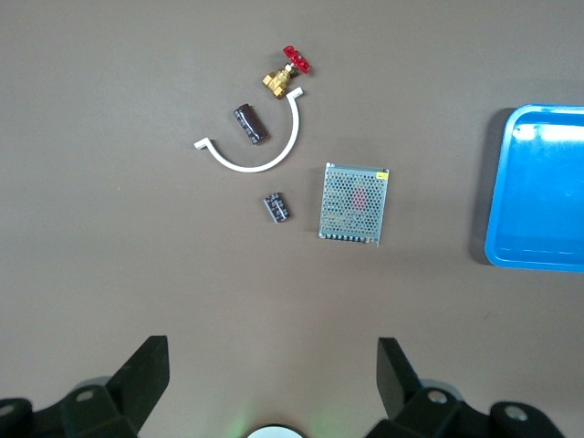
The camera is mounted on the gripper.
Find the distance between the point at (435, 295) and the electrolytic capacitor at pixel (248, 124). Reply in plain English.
The vector from the point at (435, 295) to the electrolytic capacitor at pixel (248, 124) has a length of 445 millimeters.

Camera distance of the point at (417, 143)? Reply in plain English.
Looking through the camera, the point at (417, 143) is about 588 millimeters away.

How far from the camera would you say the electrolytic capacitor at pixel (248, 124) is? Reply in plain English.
From where the picture was taken, the electrolytic capacitor at pixel (248, 124) is about 574 millimeters away.

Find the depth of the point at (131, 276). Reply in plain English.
The point at (131, 276) lies at roughly 663 millimeters from the camera.

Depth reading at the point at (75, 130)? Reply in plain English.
The point at (75, 130) has a depth from the camera of 614 millimeters.

